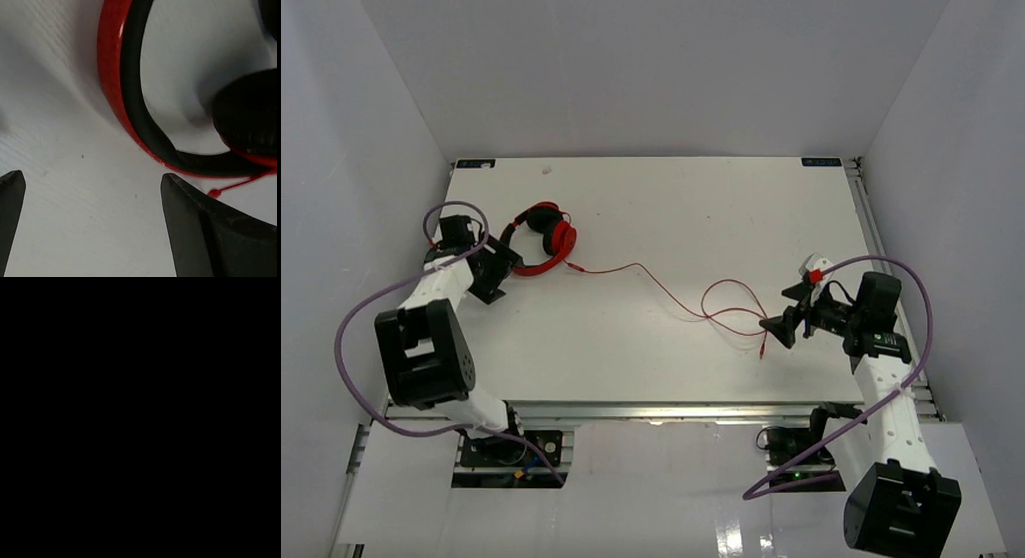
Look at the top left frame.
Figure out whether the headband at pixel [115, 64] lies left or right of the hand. Right
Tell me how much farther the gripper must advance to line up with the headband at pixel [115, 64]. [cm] 4.4 centimeters
